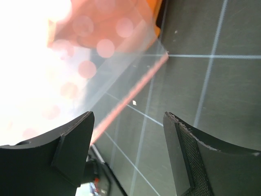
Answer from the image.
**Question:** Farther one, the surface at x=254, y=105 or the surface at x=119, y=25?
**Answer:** The surface at x=119, y=25

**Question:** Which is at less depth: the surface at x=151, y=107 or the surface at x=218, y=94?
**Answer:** The surface at x=218, y=94

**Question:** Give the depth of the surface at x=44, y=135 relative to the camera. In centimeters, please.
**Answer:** Approximately 8.9 cm

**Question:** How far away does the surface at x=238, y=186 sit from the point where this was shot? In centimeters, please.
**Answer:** Approximately 5.3 cm

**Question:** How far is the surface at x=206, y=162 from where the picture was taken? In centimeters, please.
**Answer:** Approximately 6.8 cm

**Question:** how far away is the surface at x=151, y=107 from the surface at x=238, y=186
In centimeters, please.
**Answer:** Approximately 22.9 cm

